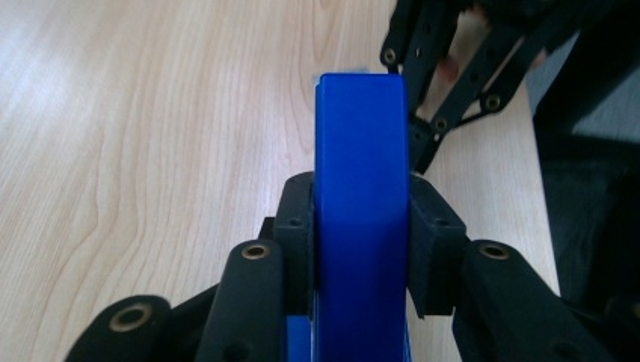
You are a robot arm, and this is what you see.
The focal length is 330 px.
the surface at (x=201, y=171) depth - 194 mm
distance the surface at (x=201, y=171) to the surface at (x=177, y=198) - 21 mm
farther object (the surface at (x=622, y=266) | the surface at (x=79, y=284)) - the surface at (x=622, y=266)
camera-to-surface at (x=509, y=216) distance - 177 mm
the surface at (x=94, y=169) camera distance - 197 mm
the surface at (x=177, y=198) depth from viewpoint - 189 mm
